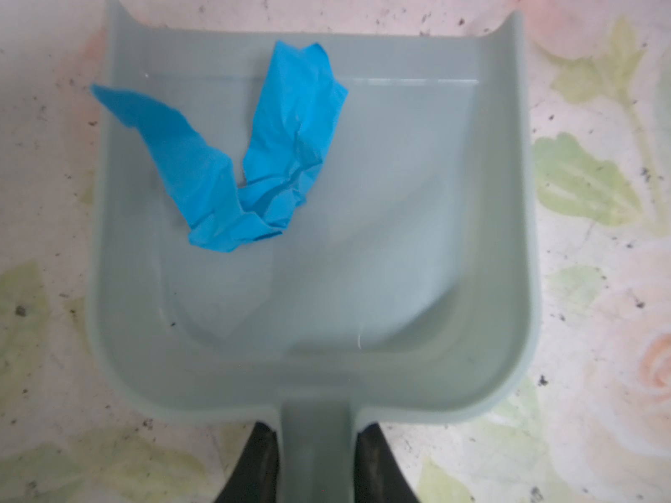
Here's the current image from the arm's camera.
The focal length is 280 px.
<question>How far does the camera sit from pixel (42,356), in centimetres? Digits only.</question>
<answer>8.9</answer>
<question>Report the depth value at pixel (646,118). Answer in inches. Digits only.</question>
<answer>4.6</answer>
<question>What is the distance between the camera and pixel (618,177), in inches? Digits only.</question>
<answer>4.5</answer>
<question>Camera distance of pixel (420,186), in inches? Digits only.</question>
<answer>4.1</answer>
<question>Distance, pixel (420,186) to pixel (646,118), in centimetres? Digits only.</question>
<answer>9.4</answer>
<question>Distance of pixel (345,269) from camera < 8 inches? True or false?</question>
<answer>True.</answer>
